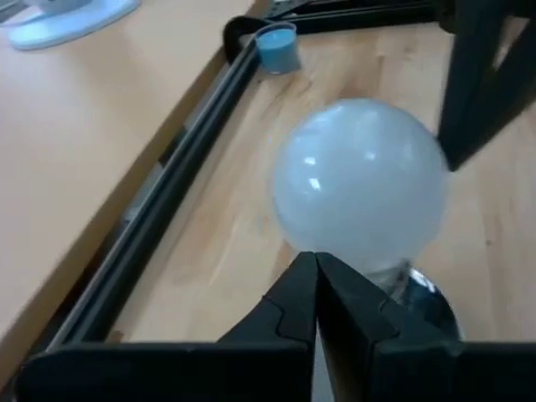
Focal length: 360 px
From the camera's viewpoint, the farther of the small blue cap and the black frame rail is the small blue cap.
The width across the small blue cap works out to 4.8 cm.
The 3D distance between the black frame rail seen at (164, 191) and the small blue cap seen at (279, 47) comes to 22.9 cm.
